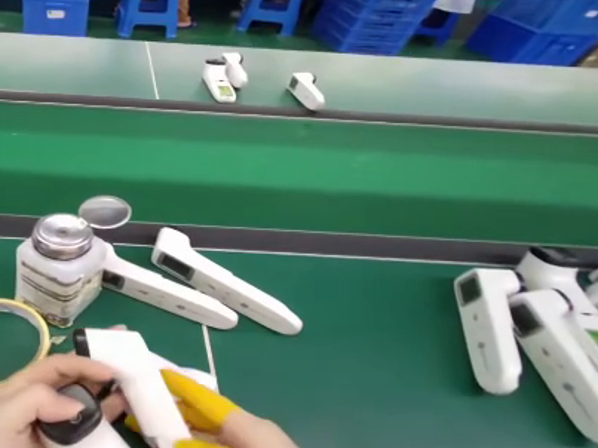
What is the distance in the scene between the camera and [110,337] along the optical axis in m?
0.276

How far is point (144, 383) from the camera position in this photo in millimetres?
274

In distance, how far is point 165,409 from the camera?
275mm

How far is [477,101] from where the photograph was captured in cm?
99.0

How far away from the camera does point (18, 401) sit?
21.2 cm

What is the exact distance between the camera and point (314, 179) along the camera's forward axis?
77.2cm

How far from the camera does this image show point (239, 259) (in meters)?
0.514

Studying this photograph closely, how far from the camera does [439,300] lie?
1.795ft
